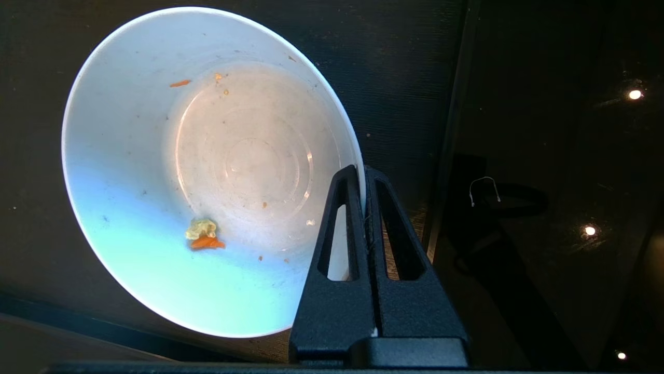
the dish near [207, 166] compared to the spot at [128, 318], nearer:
the dish near [207, 166]
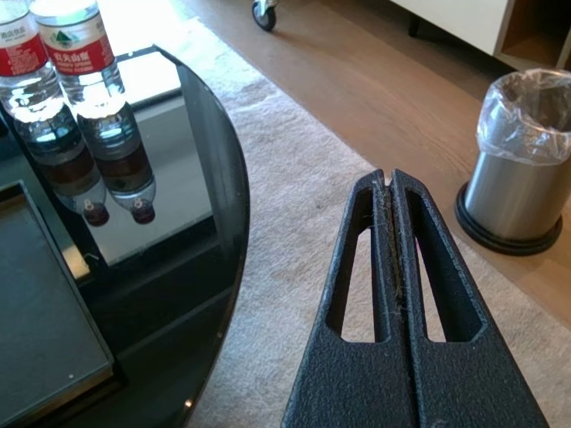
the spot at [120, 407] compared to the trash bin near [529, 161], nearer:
the spot at [120, 407]
